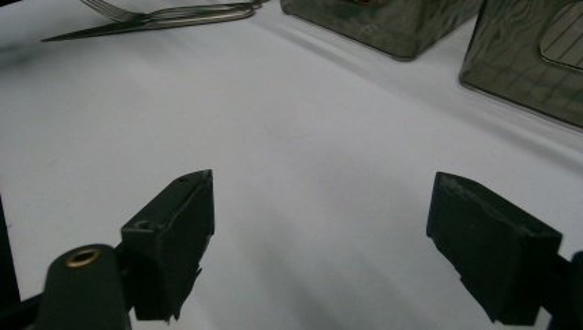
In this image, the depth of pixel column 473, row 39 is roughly 0.17 meters.
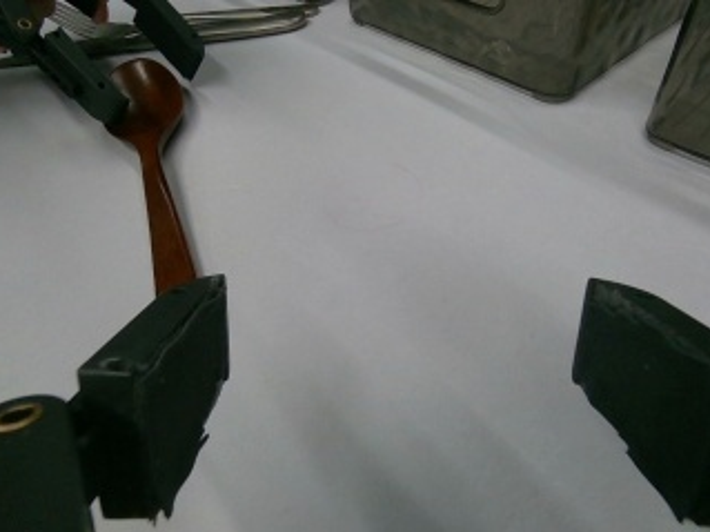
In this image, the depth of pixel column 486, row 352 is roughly 0.14 meters.
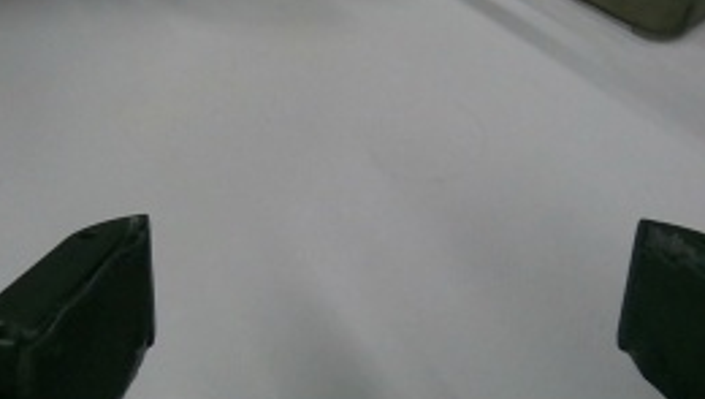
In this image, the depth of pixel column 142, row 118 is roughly 0.23 meters.
